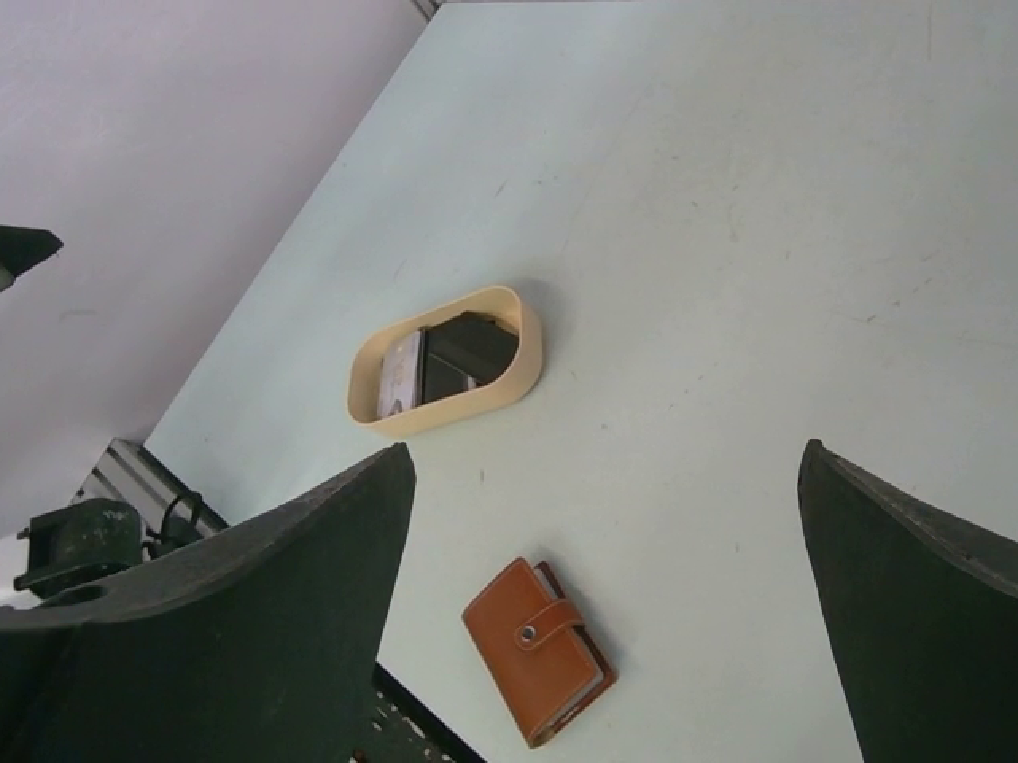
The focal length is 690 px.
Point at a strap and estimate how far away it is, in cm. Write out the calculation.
Pixel: (557, 619)
Opposite edges: (516, 640), (575, 608)
Span in pixels = sqrt((575 - 516)**2 + (640 - 608)**2) = 67 px
True span ~ 4.5 cm
Depth = focal length * true span / span in pixels = 690 * 4.5 / 67 = 46.3 cm
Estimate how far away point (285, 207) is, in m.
0.937
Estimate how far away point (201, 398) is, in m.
0.813
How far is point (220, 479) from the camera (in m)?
0.732
